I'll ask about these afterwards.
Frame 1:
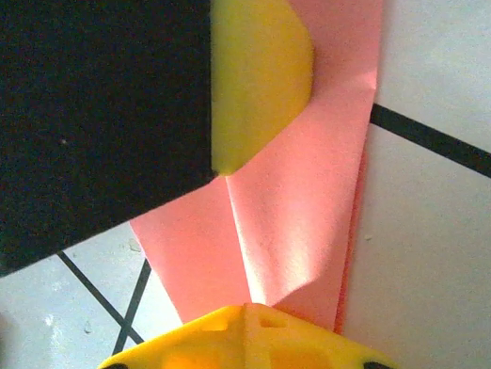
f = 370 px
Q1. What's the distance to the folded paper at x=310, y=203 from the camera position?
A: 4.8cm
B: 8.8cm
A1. B

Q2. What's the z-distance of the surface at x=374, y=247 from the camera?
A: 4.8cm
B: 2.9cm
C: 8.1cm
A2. C

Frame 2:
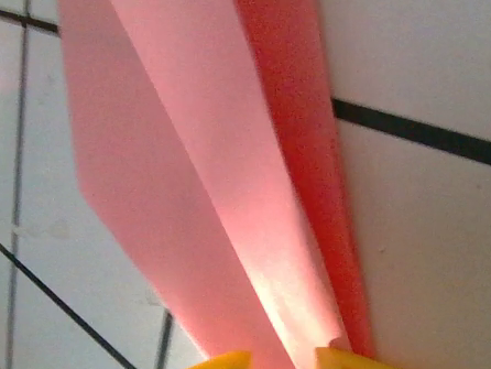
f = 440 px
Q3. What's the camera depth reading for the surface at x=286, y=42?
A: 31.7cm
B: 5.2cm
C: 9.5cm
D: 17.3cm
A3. C

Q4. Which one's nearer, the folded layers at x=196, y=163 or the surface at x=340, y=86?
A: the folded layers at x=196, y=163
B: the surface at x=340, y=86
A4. B

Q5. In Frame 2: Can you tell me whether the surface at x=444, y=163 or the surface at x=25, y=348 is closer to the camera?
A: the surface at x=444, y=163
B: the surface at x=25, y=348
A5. A

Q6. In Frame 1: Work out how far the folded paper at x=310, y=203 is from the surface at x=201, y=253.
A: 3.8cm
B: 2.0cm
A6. A

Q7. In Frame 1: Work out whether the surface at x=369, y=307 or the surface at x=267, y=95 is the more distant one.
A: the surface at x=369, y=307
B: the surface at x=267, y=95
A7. A

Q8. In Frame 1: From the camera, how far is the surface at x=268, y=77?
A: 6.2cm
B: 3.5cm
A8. A

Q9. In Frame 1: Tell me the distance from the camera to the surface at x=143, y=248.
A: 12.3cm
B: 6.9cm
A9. A

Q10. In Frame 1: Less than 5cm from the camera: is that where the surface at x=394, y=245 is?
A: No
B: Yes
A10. A

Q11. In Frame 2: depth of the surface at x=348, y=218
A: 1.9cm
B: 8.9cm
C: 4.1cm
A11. B

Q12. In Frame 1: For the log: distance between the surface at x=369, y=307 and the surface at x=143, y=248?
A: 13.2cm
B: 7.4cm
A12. B

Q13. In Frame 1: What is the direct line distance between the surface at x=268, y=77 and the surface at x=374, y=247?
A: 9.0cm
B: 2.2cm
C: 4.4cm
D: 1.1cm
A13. C

